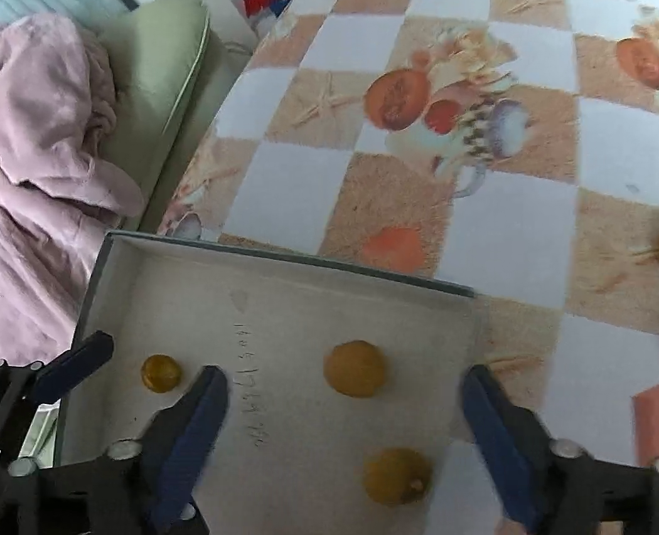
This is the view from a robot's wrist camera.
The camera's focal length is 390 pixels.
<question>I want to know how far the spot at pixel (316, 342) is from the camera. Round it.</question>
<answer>18 cm</answer>
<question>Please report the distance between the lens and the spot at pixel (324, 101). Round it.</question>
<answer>23 cm</answer>
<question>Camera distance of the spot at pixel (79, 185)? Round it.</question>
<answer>39 cm</answer>
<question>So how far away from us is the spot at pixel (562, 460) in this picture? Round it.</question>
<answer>6 cm</answer>
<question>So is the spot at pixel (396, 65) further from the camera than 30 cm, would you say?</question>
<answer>no</answer>
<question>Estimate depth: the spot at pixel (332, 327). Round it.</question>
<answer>18 cm</answer>
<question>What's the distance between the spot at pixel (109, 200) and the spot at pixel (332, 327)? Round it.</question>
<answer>40 cm</answer>
